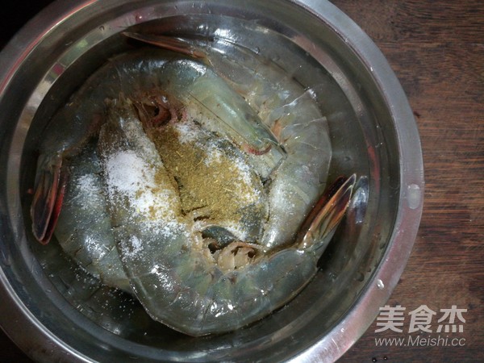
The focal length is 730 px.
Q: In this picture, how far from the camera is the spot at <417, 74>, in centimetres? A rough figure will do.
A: 36 cm
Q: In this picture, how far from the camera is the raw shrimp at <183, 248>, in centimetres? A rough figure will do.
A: 33 cm
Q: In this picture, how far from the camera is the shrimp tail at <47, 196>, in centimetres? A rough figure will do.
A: 32 cm
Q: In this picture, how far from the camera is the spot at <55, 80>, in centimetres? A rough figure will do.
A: 32 cm
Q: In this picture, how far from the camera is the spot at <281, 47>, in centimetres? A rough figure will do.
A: 34 cm
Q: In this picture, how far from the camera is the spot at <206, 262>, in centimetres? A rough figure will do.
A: 34 cm
